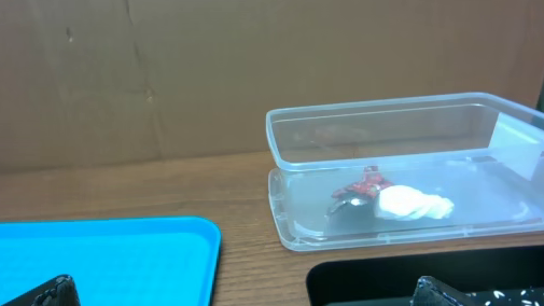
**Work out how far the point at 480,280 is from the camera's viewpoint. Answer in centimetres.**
It's about 31.8 centimetres away.

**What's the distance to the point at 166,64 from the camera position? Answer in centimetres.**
Around 55.6 centimetres.

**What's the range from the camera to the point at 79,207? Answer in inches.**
Depth: 19.5 inches.

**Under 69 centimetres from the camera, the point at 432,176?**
Yes.

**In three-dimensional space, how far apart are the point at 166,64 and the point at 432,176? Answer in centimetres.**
It's about 41.7 centimetres.

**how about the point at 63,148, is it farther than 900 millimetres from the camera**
No.

